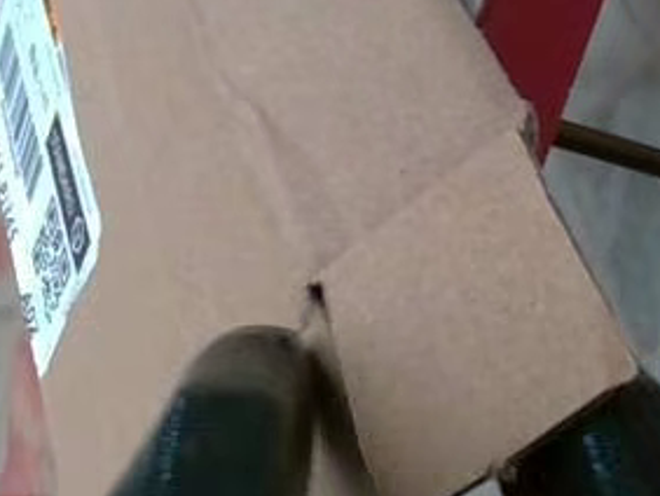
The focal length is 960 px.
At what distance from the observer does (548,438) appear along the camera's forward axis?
0.07 m

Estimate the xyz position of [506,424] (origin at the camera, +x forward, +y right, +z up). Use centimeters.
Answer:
(7.3, 1.4, -1.4)

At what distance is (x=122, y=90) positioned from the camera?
15.5 cm

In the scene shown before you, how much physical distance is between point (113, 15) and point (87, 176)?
2.9cm

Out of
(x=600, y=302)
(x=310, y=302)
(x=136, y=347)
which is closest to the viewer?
(x=600, y=302)

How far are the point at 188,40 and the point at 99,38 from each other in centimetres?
4.0

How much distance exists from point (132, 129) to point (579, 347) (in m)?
0.10

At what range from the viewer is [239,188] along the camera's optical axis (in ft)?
0.39

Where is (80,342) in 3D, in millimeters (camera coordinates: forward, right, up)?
(174, -46, -18)

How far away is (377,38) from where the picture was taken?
0.10 meters

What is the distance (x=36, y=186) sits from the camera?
199mm

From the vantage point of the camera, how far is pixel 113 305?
16.0 cm

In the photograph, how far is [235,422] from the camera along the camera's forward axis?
0.07m

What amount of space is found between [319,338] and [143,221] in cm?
5.9

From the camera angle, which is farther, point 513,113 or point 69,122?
point 69,122

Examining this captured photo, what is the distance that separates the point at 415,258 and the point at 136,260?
7.2 centimetres

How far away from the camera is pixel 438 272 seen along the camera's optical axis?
0.281ft

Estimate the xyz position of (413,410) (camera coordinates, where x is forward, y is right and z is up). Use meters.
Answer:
(0.083, 0.007, -0.014)

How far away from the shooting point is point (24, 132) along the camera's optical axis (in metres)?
0.21

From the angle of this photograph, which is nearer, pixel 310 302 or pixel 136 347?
pixel 310 302

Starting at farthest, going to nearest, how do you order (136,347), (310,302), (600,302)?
(136,347) > (310,302) > (600,302)

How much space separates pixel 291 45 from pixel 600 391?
2.44 inches
